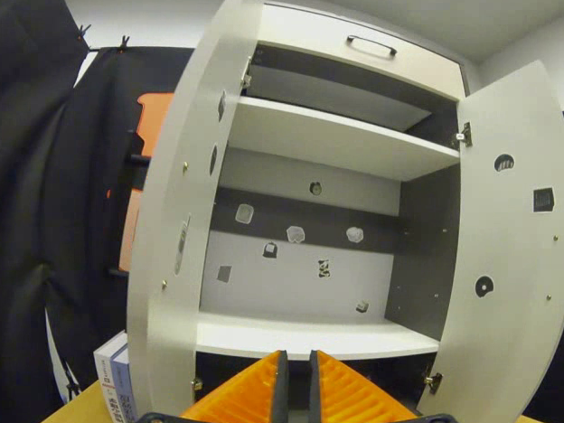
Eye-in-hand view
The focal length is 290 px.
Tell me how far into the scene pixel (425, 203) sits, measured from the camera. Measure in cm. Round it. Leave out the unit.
27
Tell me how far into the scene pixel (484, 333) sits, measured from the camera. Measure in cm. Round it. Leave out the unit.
16
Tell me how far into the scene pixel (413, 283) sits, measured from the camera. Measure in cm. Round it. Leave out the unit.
27
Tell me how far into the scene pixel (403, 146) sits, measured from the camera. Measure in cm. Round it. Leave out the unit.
22
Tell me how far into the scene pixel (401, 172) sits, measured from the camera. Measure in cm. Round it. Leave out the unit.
29
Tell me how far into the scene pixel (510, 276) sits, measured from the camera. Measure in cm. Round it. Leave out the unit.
15
